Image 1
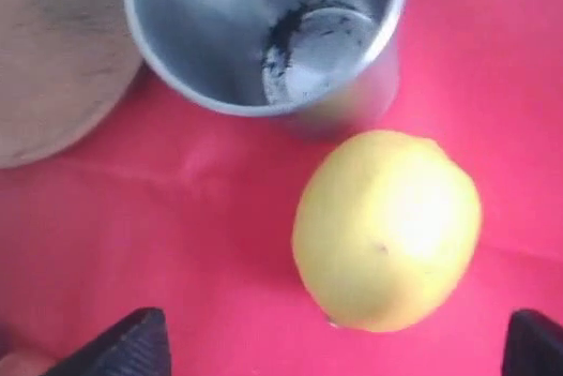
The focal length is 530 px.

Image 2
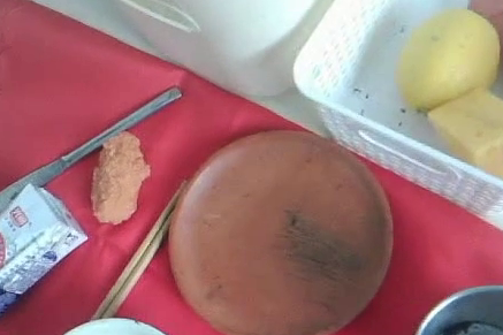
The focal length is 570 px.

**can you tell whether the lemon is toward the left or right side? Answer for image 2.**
right

